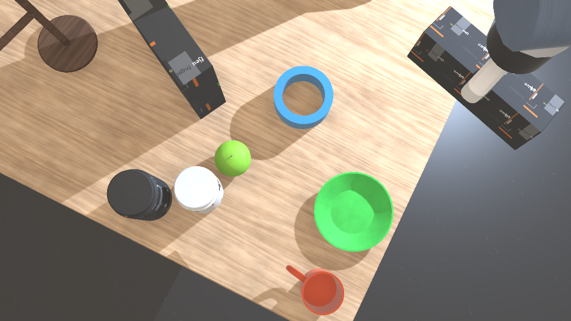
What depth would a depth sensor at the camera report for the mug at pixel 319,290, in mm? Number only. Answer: 999
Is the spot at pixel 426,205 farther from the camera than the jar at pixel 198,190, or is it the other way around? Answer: spot at pixel 426,205
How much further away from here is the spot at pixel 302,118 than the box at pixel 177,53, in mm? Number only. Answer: 169
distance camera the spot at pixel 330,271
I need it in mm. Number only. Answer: 1008
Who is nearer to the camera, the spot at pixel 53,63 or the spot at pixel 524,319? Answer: spot at pixel 53,63
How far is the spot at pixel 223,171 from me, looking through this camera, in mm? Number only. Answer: 986
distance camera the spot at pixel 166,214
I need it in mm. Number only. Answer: 1017
